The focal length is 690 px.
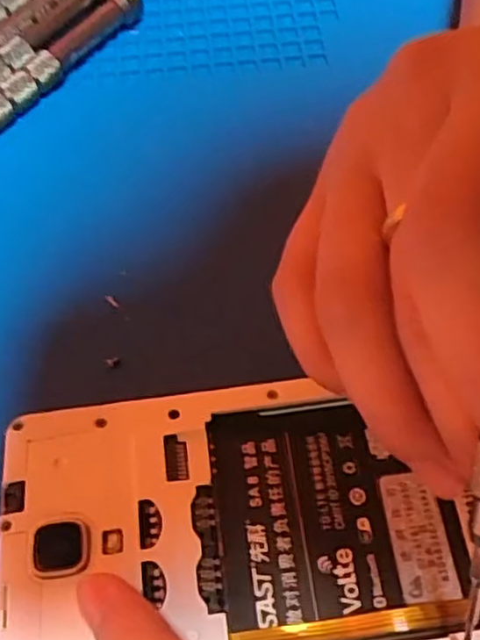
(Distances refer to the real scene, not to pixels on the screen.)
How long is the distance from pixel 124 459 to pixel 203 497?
2.0cm

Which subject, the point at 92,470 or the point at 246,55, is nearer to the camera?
the point at 92,470

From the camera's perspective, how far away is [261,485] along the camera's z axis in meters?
0.15

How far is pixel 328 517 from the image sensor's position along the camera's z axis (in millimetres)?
149

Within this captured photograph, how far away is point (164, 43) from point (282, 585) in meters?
0.19

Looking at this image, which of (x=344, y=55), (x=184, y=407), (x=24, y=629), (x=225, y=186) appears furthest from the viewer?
(x=344, y=55)

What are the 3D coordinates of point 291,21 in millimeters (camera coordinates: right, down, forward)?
(19, -106, 257)

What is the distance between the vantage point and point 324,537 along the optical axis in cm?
14.7

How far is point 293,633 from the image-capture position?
13.5 centimetres

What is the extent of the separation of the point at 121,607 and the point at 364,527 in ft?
0.18

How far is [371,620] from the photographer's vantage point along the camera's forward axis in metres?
0.13

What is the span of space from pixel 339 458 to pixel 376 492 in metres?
0.01

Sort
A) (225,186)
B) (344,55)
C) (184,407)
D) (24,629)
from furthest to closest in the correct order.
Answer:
1. (344,55)
2. (225,186)
3. (184,407)
4. (24,629)

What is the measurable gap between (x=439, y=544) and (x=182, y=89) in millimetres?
170

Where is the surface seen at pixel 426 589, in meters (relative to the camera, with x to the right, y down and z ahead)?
(0.039, 0.057, 0.139)

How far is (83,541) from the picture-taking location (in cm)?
14.4

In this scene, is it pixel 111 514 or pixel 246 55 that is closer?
pixel 111 514

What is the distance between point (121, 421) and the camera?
161 mm

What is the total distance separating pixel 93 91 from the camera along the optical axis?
0.789 feet

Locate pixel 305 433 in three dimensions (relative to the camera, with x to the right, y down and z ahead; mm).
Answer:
(16, 27, 161)

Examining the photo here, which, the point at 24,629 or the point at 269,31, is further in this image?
the point at 269,31

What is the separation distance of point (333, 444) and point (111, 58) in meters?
0.16

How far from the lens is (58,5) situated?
0.25 m
